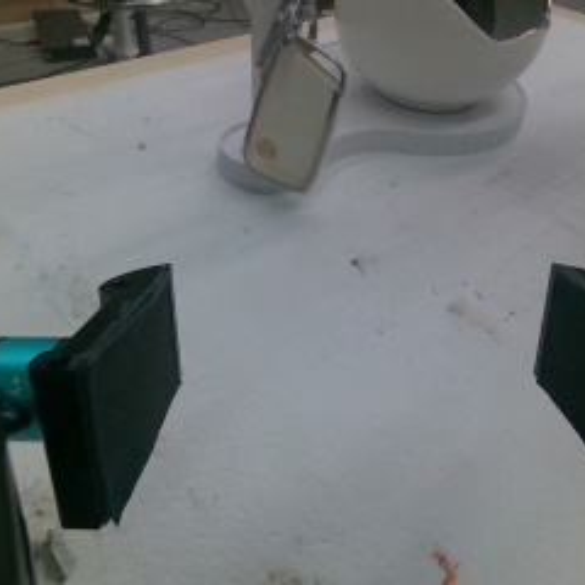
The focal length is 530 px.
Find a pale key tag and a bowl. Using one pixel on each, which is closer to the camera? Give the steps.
Pale key tag: at (291, 118), depth ≈ 26.0 cm
Bowl: at (435, 57), depth ≈ 30.2 cm
Comparison: 26.0 < 30.2
Answer: pale key tag
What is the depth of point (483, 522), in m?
0.17
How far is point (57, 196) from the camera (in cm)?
27.7
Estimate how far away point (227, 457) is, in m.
0.18
